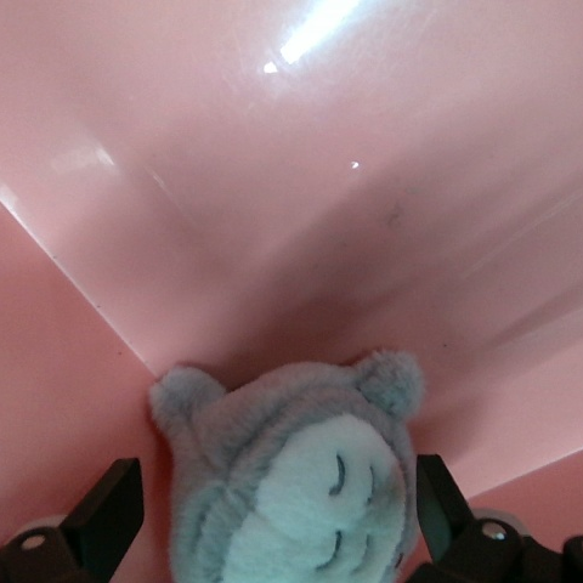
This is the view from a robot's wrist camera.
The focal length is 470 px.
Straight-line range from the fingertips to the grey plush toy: 3 cm.
